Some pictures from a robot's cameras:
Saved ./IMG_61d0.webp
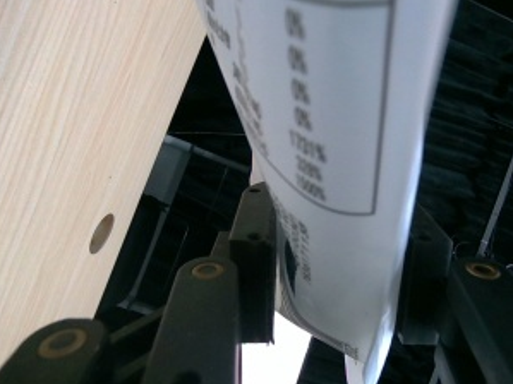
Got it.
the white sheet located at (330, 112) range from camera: 5.1cm
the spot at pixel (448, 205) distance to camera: 219.3cm
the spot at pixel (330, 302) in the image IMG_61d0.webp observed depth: 8.3cm
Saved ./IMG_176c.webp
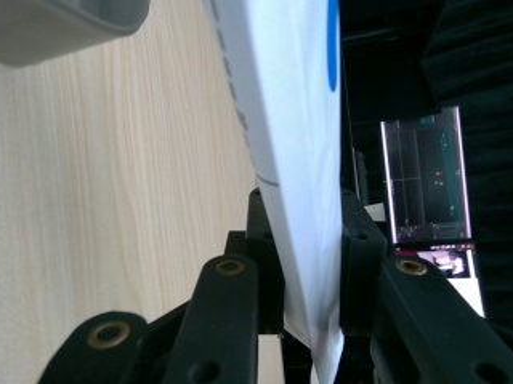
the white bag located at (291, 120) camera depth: 5.1cm
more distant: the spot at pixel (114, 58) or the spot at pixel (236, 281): the spot at pixel (114, 58)
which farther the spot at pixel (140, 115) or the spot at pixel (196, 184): the spot at pixel (196, 184)
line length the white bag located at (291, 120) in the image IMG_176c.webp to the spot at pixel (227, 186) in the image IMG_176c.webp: 36.3cm
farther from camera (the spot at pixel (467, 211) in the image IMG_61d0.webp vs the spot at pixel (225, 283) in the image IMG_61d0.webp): the spot at pixel (467, 211) in the image IMG_61d0.webp
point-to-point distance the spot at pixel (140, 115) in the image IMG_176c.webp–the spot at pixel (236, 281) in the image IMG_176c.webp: 22.7cm
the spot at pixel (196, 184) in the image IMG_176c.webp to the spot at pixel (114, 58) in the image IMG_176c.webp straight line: 13.4cm
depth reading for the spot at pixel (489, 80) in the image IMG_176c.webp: 194.2cm
